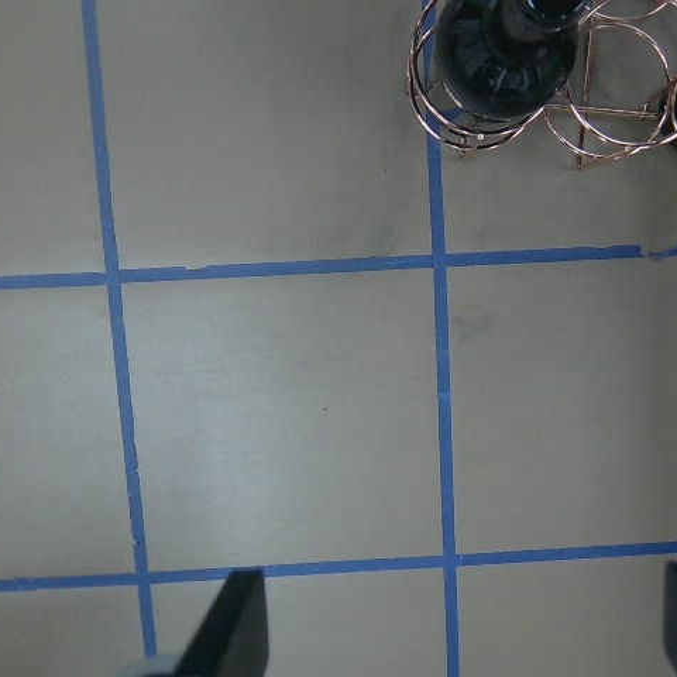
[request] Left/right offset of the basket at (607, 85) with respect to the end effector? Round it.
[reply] Right 13 cm
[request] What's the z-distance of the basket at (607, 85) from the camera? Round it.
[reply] 48 cm
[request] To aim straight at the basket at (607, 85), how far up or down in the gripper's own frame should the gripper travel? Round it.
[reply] Up 21 cm
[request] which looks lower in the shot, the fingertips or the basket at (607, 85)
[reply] The fingertips
